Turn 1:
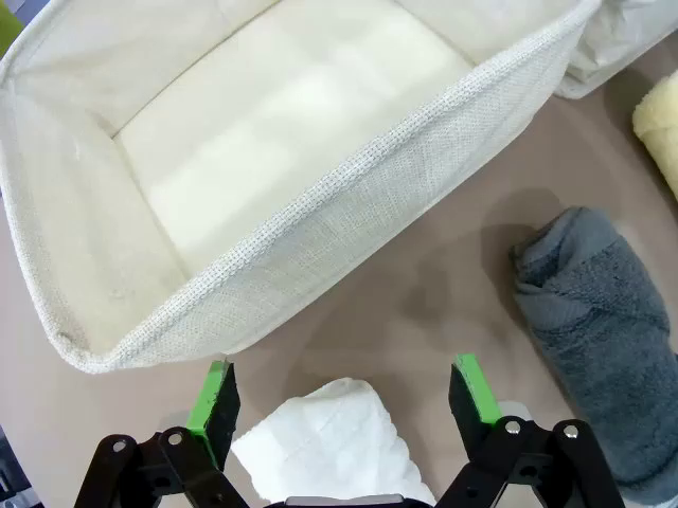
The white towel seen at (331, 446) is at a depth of 16.8cm.
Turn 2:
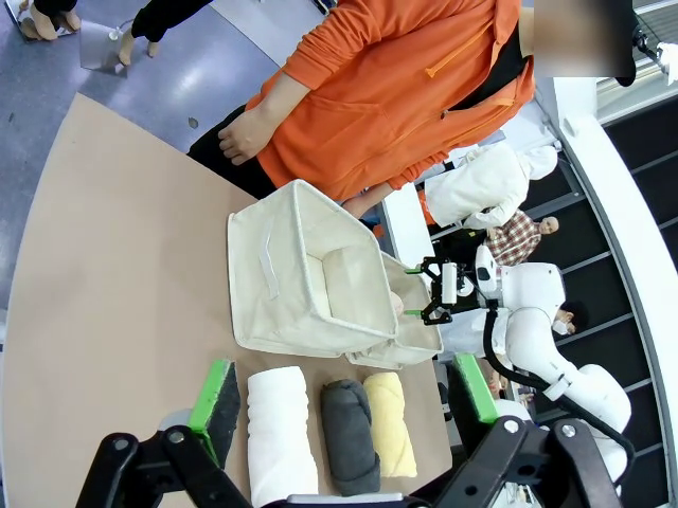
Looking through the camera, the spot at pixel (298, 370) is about 50.1cm away.
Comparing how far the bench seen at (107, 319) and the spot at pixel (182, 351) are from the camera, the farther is the spot at pixel (182, 351).
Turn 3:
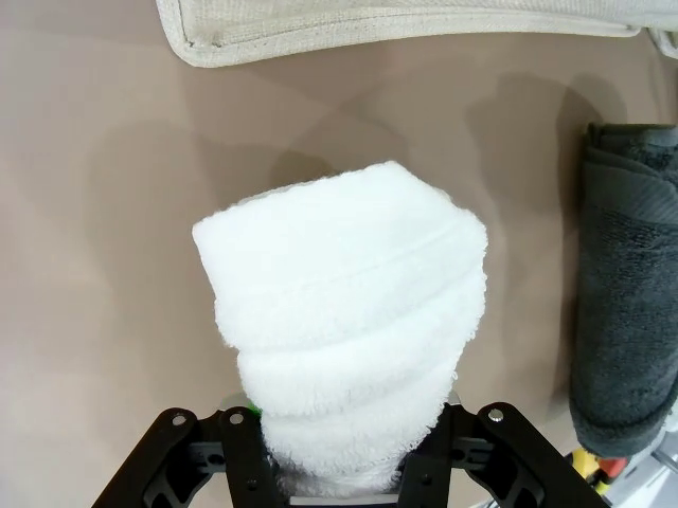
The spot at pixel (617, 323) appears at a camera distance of 15.8cm.
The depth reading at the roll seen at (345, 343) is 8.7cm.
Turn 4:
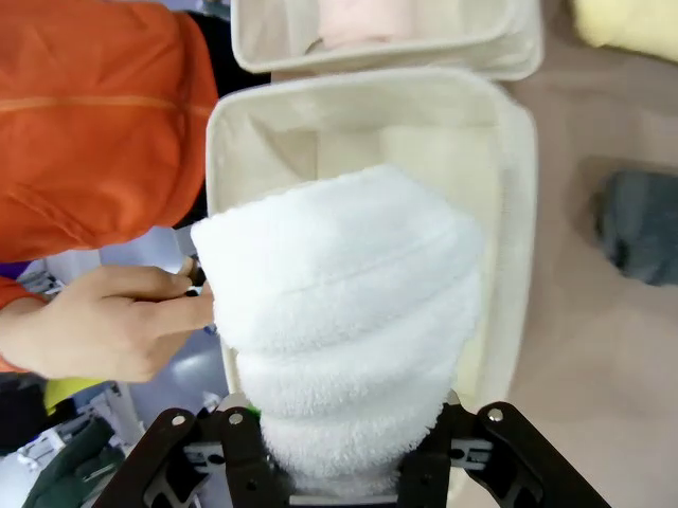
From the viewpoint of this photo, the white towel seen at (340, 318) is 8.1cm away.
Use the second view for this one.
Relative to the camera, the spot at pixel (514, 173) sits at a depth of 186.1cm.
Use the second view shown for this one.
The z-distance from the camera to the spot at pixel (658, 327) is 272.8cm.
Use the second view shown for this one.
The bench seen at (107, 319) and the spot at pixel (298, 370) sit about 25.6cm from each other.
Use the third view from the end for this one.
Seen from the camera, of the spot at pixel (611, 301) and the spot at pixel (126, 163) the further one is the spot at pixel (611, 301).
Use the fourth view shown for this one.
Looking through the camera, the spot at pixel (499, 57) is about 23.3cm away.
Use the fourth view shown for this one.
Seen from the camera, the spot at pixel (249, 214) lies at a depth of 8.6cm.
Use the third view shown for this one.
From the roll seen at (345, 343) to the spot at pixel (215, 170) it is 9.1cm.
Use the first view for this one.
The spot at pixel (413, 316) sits 23.5cm from the camera.
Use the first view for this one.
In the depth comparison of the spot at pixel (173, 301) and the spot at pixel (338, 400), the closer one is the spot at pixel (173, 301).
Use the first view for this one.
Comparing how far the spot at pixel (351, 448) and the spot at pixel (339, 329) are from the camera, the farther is the spot at pixel (339, 329).
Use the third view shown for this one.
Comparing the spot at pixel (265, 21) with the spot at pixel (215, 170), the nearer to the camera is the spot at pixel (265, 21).
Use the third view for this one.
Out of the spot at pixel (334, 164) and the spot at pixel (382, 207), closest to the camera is the spot at pixel (382, 207).
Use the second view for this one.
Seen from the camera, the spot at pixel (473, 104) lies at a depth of 66.2cm.
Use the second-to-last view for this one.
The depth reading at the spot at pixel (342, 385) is 8.9cm.
